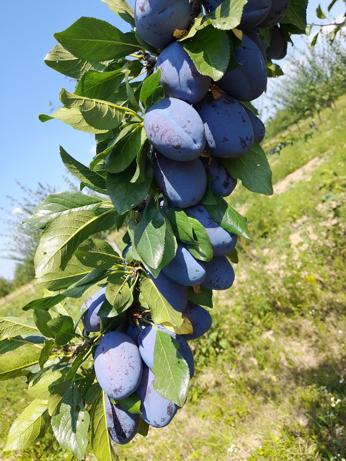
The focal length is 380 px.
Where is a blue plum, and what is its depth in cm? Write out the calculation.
Position in the image: (245, 73)
Edge pixels: (239, 100), (252, 41)
Size in pixels = sqrt((252 - 239)^2 + (100 - 41)^2) = 60 px
Physical size: about 4.3 cm
Distance from the camera = focal length * physical size / size in pixels = 380 * 4.3 / 60 = 27.2 cm
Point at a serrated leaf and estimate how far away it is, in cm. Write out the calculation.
Position in the image: (96, 40)
Edge pixels: (53, 34), (139, 46)
Size in pixels = sqrt((139 - 53)^2 + (46 - 34)^2) = 87 px
Physical size: about 6.2 cm
Distance from the camera = focal length * physical size / size in pixels = 380 * 6.2 / 87 = 27.1 cm
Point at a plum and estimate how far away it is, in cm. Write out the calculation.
Position in the image: (117, 364)
Edge pixels: (114, 331), (120, 398)
Size in pixels = sqrt((120 - 114)^2 + (398 - 331)^2) = 67 px
Physical size: about 5.2 cm
Distance from the camera = focal length * physical size / size in pixels = 380 * 5.2 / 67 = 29.5 cm
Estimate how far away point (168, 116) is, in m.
0.239
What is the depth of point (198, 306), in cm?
35.3
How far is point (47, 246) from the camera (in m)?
0.267
